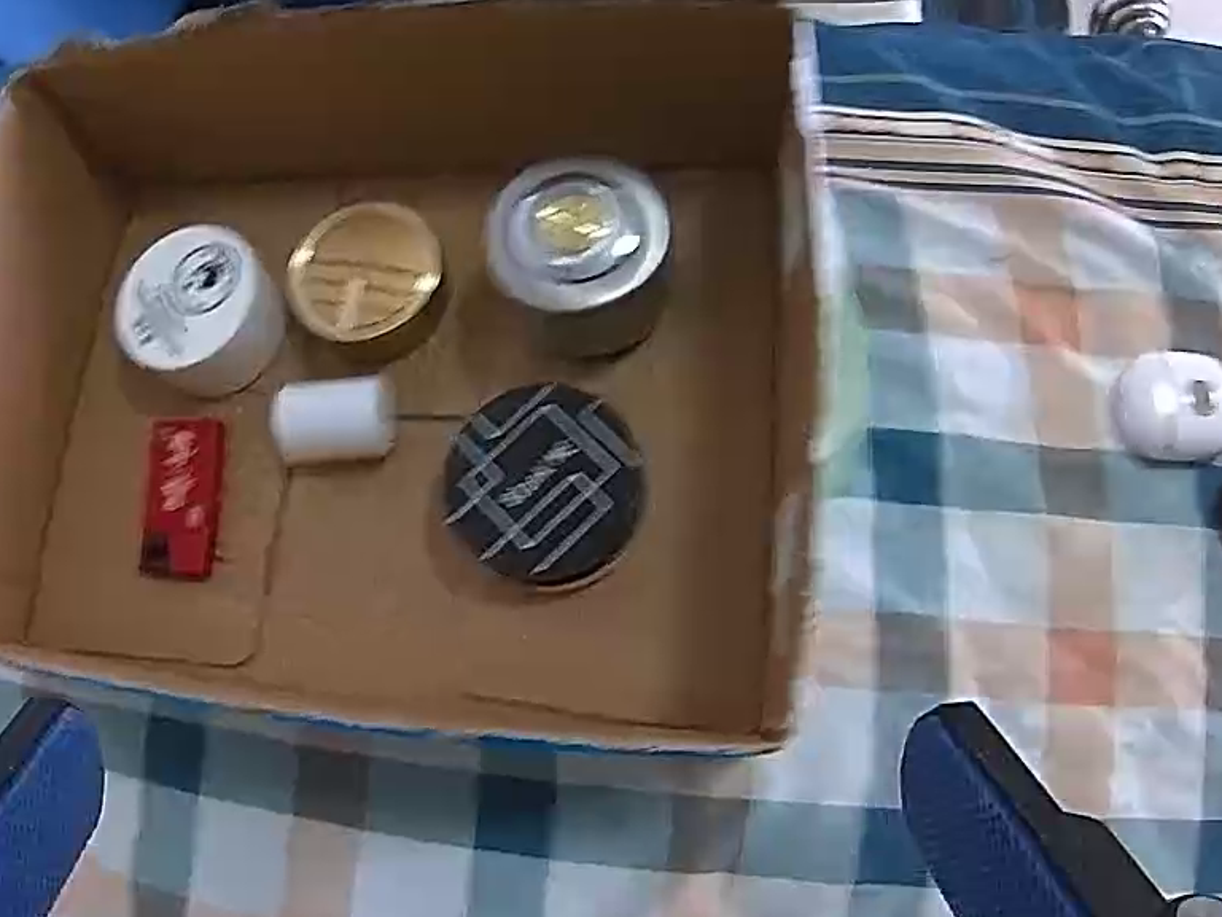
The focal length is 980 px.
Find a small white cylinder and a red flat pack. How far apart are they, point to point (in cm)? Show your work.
Small white cylinder: at (333, 424), depth ~ 39.5 cm
Red flat pack: at (177, 499), depth ~ 40.8 cm
Gap in the image plane ~ 7.9 cm
Depth gap = 40.8 - 39.5 = 1.3 cm
Distance = sqrt(gap in the image plane**2 + depth gap**2) = sqrt(7.9**2 + 1.3**2) = 8.0 cm
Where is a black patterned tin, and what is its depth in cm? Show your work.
Position in the image: (543, 483)
Edges: (492, 575), (597, 396)
Size in pixels = sqrt((597 - 492)**2 + (575 - 396)**2) = 208 px
Actual size ~ 7.7 cm
Distance = focal length * actual size / size in pixels = 980 * 7.7 / 208 = 36.3 cm
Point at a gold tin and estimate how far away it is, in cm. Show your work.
Position in the image: (365, 273)
Edges: (284, 288), (443, 257)
Size in pixels = sqrt((443 - 284)**2 + (288 - 257)**2) = 162 px
Actual size ~ 7.0 cm
Distance = focal length * actual size / size in pixels = 980 * 7.0 / 162 = 42.3 cm
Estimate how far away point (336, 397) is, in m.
0.40
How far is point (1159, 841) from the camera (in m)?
0.29
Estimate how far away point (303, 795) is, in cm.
36.8
